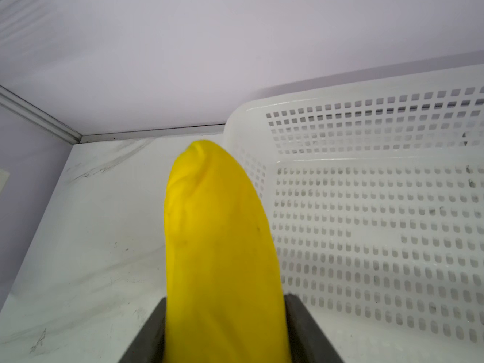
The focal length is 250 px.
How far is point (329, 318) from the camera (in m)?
0.281
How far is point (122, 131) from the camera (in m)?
0.644
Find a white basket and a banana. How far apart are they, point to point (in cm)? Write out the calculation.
White basket: pixel (413, 88), depth ≈ 24.4 cm
Banana: pixel (215, 229), depth ≈ 7.4 cm
Gap across the image ≈ 20.9 cm
Depth gap = 24.4 - 7.4 = 17.0 cm
Total distance = √(gap across the image² + depth gap²) = √(20.9² + 17.0²) = 26.9 cm
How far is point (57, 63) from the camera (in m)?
0.450
